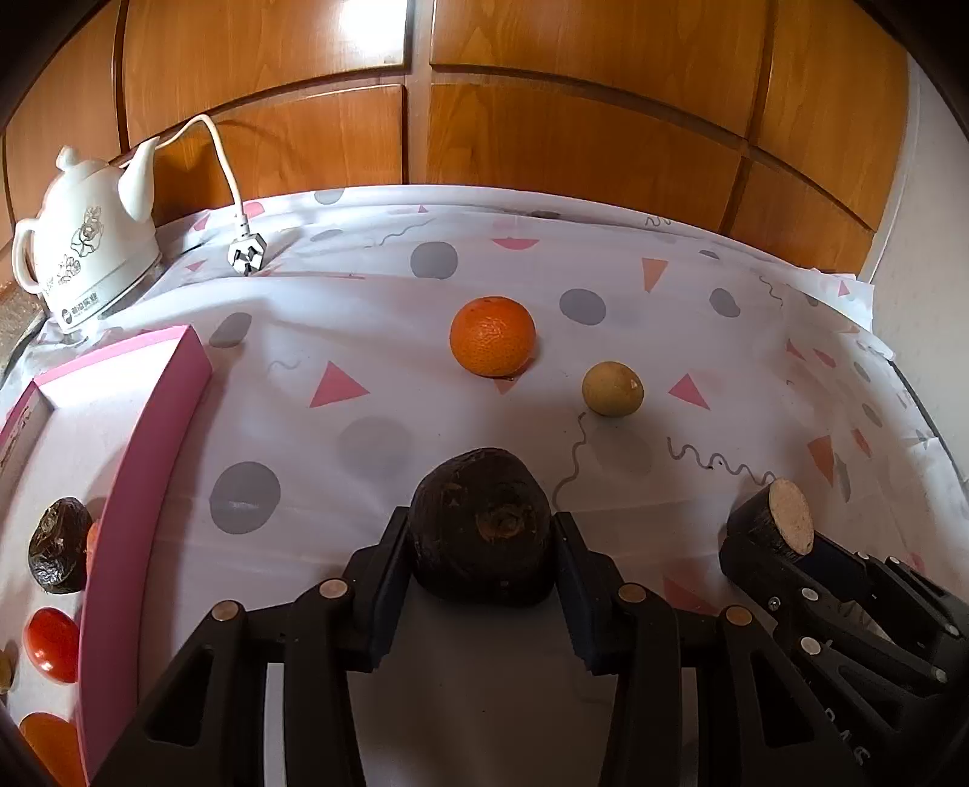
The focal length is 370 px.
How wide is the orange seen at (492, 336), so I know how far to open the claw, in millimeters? 40 mm
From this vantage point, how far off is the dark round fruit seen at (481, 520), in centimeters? 9.8 cm
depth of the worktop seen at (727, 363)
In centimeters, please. 20.7 cm
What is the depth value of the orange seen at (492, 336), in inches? 6.2 in
